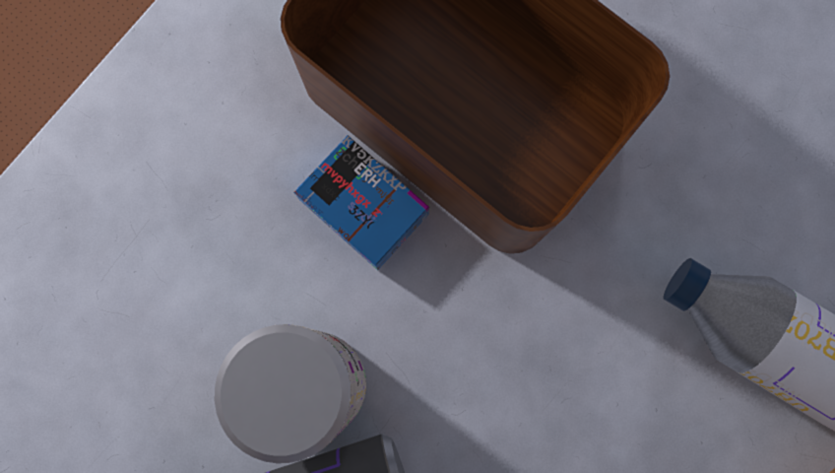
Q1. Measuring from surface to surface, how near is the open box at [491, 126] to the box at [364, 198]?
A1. 7mm

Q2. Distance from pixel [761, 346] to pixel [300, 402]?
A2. 261mm

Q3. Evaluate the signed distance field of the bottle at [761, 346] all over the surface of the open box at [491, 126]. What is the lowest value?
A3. 76mm

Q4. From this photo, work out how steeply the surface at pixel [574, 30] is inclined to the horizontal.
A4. 90 degrees

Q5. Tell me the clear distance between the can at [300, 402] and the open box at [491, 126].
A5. 107mm

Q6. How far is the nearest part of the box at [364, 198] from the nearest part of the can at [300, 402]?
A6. 49mm

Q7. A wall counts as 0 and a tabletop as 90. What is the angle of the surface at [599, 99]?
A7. 90 degrees

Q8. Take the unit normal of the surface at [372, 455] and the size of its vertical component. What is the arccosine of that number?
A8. 50 degrees

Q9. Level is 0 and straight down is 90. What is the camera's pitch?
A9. 81 degrees

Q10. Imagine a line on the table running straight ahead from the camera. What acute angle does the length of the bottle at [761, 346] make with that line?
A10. 58 degrees

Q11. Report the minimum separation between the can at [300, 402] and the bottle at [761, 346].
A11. 188mm

